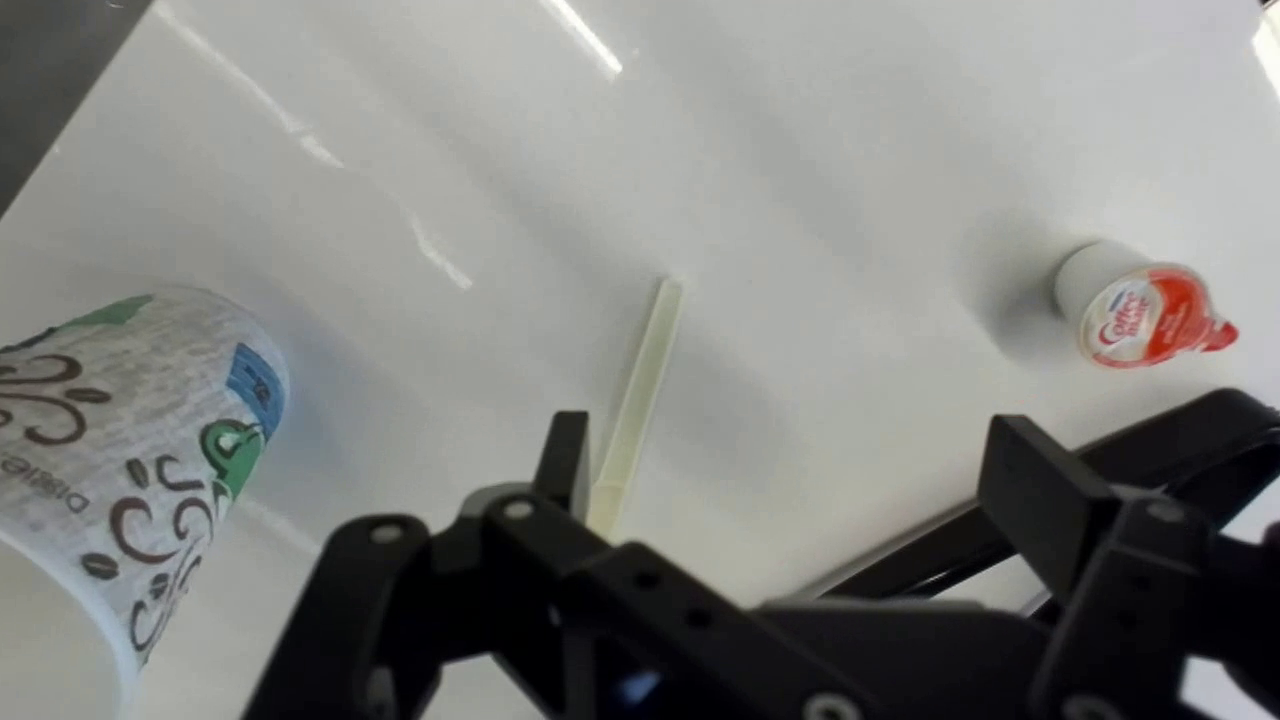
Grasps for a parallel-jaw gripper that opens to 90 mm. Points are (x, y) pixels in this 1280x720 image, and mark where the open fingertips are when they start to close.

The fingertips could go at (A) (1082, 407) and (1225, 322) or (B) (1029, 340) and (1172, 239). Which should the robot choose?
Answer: B

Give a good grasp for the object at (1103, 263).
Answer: [[1045, 367], [1181, 221]]

